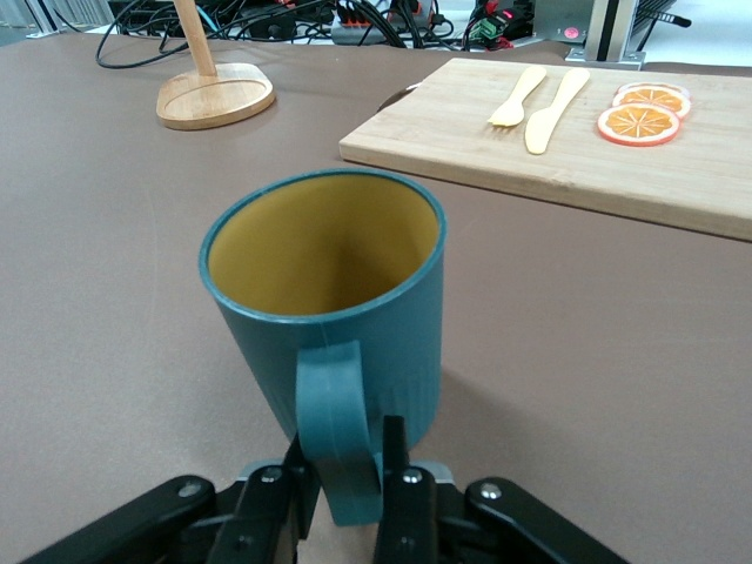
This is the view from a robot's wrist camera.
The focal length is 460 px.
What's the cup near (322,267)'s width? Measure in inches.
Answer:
2.8 inches
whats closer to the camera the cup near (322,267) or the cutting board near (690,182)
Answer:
the cup
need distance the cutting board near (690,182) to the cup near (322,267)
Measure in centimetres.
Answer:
25.5 centimetres
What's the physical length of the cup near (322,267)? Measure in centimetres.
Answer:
11.5 centimetres
